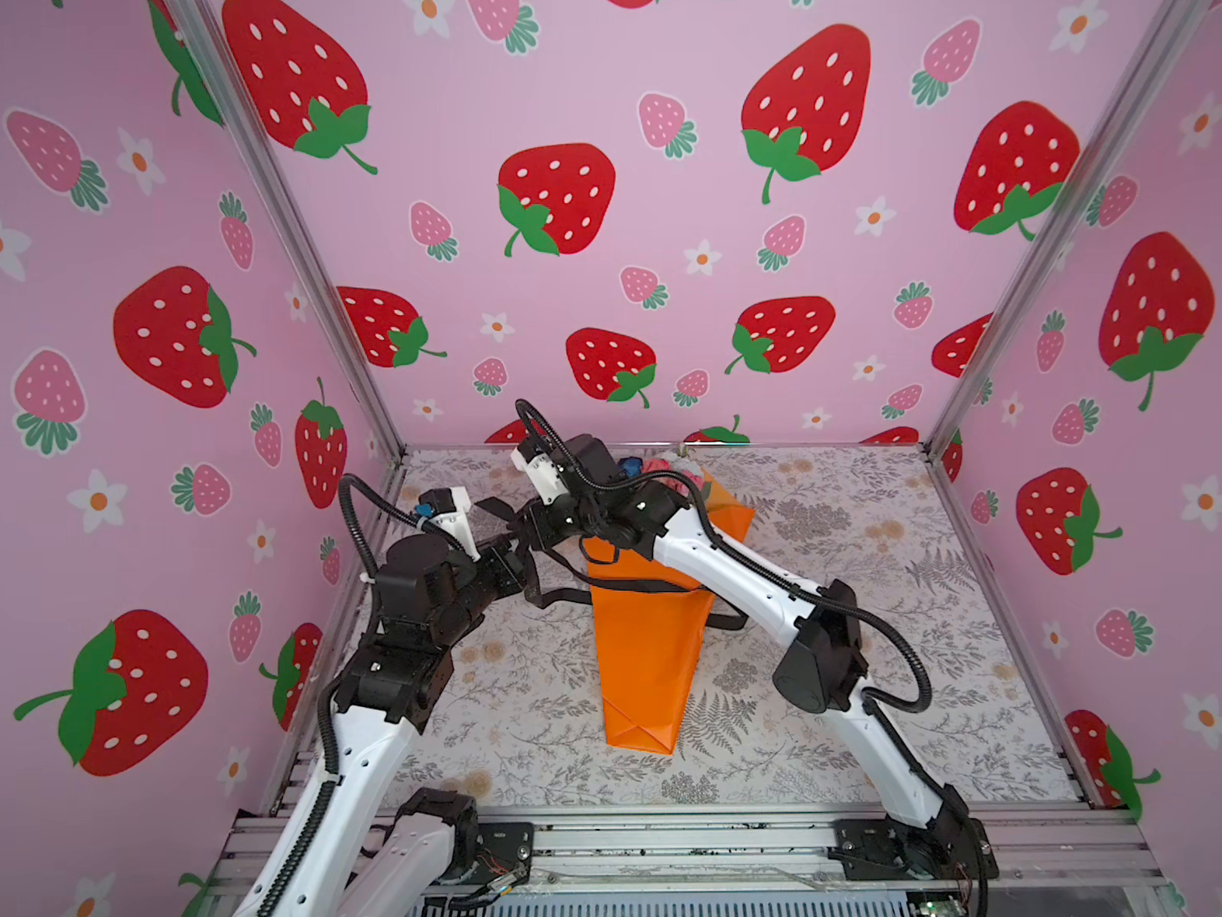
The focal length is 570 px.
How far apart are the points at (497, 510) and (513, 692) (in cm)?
29.6
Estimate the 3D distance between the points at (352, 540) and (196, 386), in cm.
41.3
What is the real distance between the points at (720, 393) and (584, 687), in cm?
64.2
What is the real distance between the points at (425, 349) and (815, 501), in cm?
82.7
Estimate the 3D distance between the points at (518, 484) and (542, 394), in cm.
19.4
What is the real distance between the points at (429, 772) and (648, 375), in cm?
80.0
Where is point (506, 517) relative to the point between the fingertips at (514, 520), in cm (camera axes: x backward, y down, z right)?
0.0, -0.5, -1.3
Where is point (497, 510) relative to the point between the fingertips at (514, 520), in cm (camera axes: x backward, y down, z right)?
-0.5, -1.5, -2.7
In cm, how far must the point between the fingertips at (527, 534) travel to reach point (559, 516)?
4.7
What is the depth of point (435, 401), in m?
1.192
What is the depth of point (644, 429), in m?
1.205
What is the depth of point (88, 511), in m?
0.577
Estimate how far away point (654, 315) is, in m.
1.043
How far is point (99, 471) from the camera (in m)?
0.583
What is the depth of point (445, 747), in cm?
84.7
